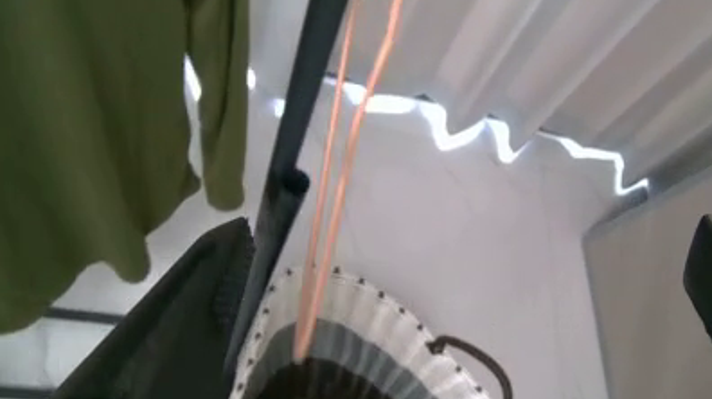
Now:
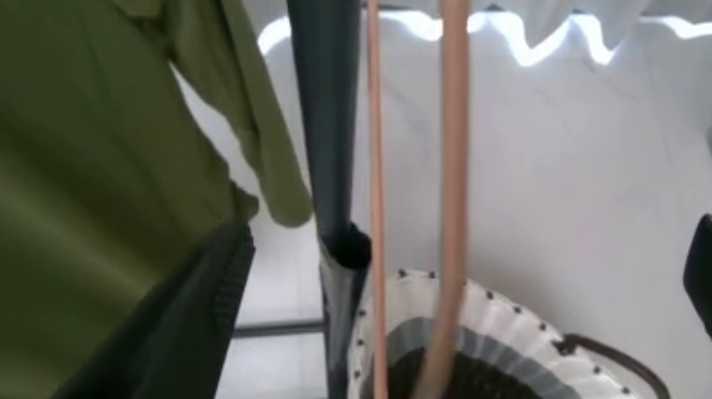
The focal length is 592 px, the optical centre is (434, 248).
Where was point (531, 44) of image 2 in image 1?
[450, 132]
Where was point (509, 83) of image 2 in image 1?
[426, 160]
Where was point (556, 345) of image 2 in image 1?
[428, 346]
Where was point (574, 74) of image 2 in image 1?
[481, 165]
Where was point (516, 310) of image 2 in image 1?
[401, 310]
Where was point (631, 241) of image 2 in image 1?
[509, 310]
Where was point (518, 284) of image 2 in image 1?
hidden
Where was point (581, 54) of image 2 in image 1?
[489, 150]
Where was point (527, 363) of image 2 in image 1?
[403, 376]
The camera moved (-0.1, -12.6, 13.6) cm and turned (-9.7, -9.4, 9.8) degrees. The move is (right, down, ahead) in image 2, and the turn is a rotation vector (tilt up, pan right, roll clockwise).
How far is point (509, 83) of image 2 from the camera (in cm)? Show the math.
Match in image 1: (426, 160)
Lens distortion: small
Without the rotation = (426, 160) rotated by (9.7, 9.4, -9.8) degrees = (501, 47)
Disparity in y = 47 - 83 = -36 px
Pixels from centre = 47 - 248 = -201 px
Depth = (focal length * move down - pixels from centre * move ahead) / disparity = (592 * (-12.6) - (-201) * 13.6) / (-36) = (-7459.2 - (-2733.6)) / (-36) = -4725.6 / (-36) = 131.3 cm
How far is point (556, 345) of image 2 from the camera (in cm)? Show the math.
Match in image 1: (428, 346)
Lens distortion: small
Without the rotation = (428, 346) rotated by (9.7, 9.4, -9.8) degrees = (533, 237)
Disparity in y = 237 - 345 = -108 px
Pixels from centre = 237 - 248 = -11 px
Depth = (focal length * move down - pixels from centre * move ahead) / disparity = (592 * (-12.6) - (-11) * 13.6) / (-108) = (-7459.2 - (-149.6)) / (-108) = -7309.6 / (-108) = 67.7 cm
